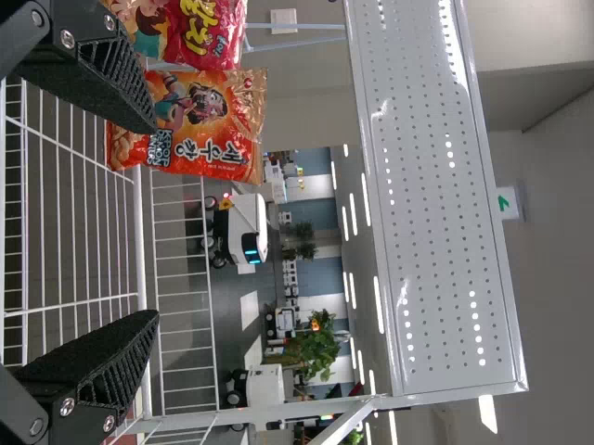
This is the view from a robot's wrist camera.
**how far away is the perforated white panel located at (x=432, y=214) from the camera in this shot
(a) 26.4 centimetres
(b) 53.3 centimetres**
(b) 53.3 centimetres

**What distance is the orange bag located at (x=209, y=129) from the camera at?
(a) 175.9 centimetres
(b) 48.6 centimetres
(c) 92.5 centimetres
(d) 25.6 centimetres**
(b) 48.6 centimetres

**Do you think point (x=339, y=75) or point (x=559, y=273) is closer to the camera?
(a) point (x=339, y=75)
(b) point (x=559, y=273)**
(a) point (x=339, y=75)

